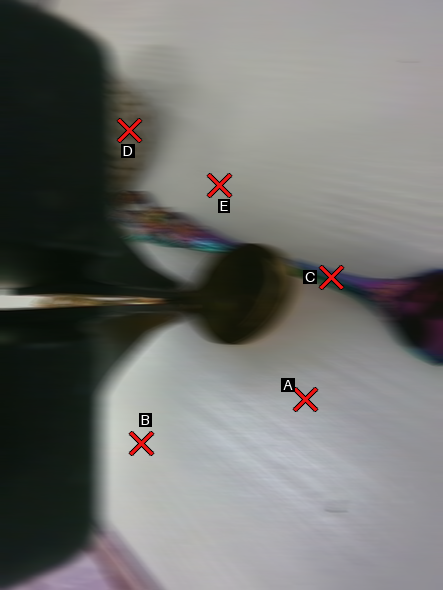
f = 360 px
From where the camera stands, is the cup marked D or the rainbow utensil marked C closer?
the rainbow utensil
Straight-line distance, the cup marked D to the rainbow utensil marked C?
4.4 in
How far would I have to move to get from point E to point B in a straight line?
4.4 in
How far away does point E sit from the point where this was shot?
5.7 in
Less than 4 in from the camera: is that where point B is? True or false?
false
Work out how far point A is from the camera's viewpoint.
4.5 in
